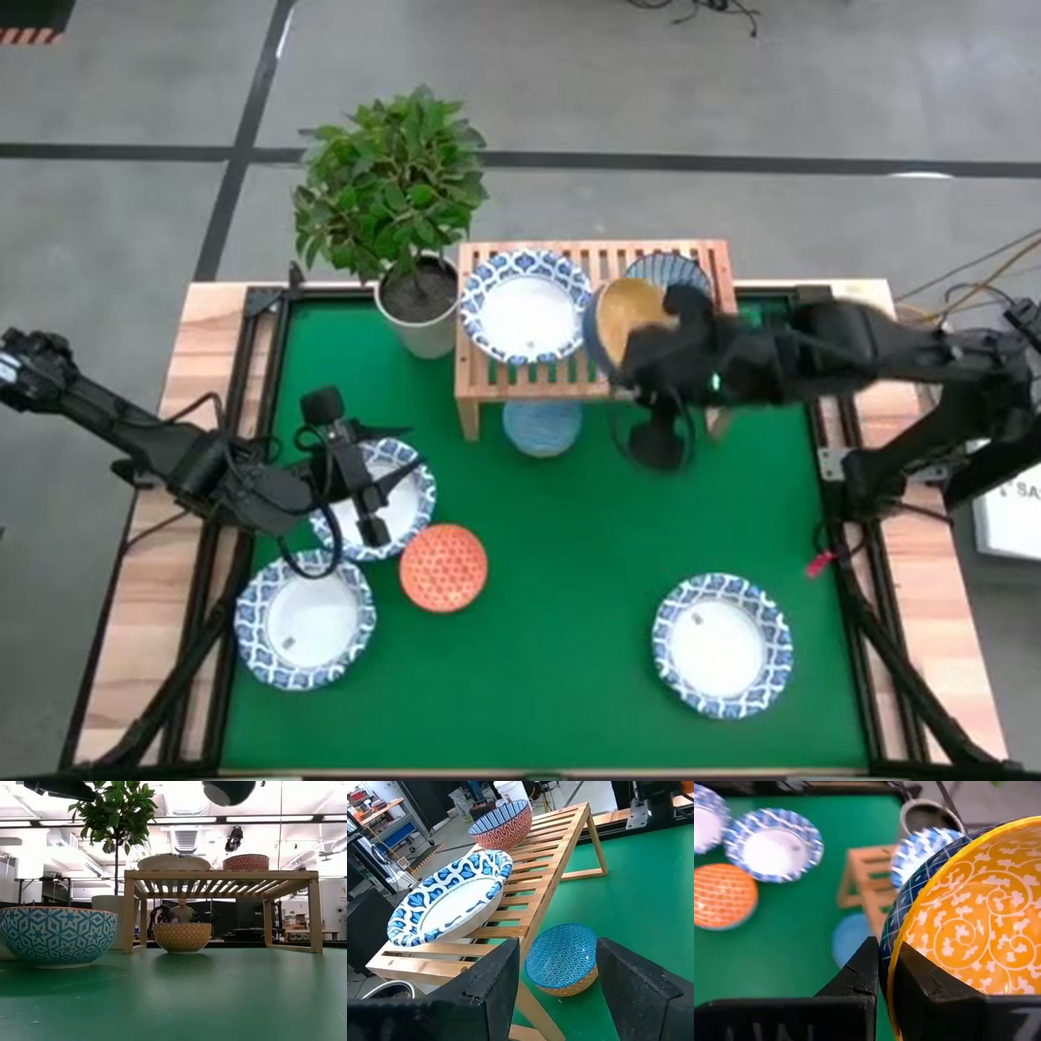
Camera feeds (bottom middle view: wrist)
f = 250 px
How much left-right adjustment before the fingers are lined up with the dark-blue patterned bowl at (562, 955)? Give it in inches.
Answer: 1.3 in to the right
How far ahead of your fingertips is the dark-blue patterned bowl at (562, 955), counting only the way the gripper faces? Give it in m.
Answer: Approximately 0.267 m
